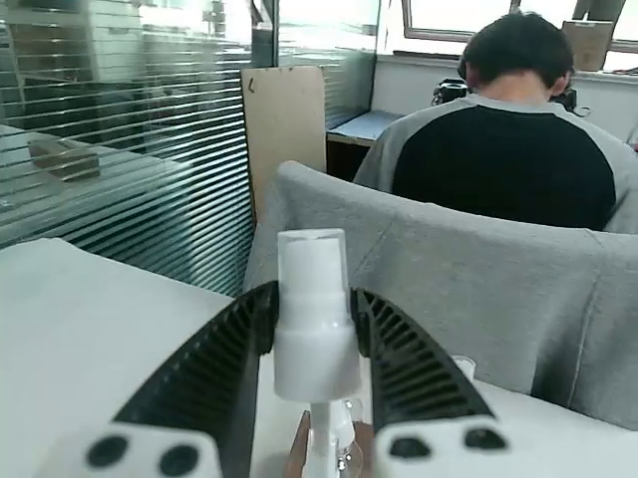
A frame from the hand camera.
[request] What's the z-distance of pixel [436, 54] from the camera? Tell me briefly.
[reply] Pixel [436, 54] sits about 227.5cm away.
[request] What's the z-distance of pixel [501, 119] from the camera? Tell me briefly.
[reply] Pixel [501, 119] sits about 74.2cm away.
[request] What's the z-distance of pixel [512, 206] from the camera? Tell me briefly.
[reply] Pixel [512, 206] sits about 72.2cm away.
